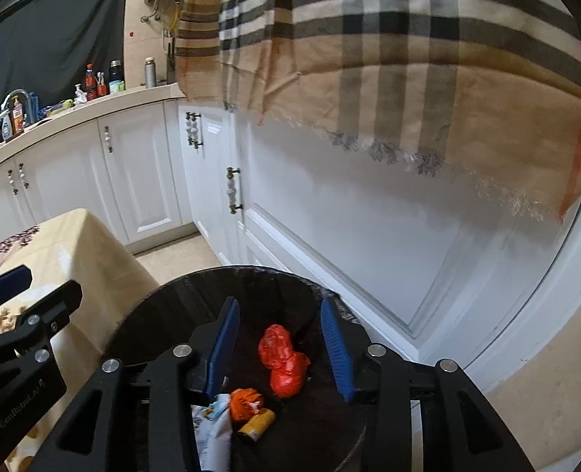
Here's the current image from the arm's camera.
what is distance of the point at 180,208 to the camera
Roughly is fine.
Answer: 113 cm
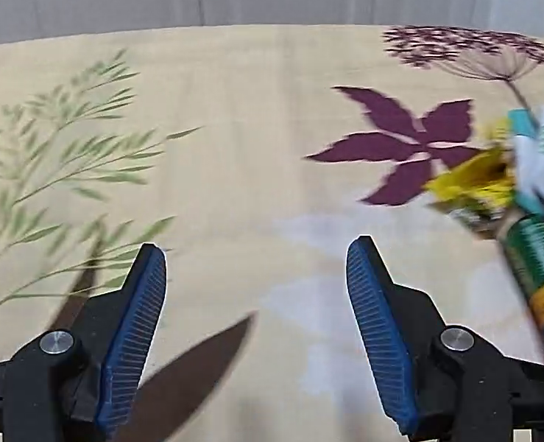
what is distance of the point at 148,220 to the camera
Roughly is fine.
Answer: 22 cm
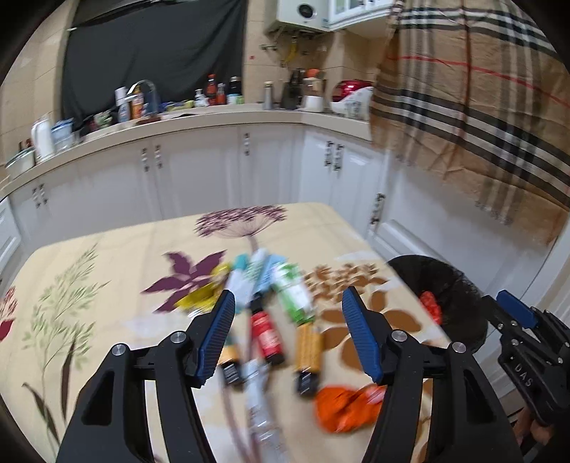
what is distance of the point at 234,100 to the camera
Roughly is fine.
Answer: 132 cm
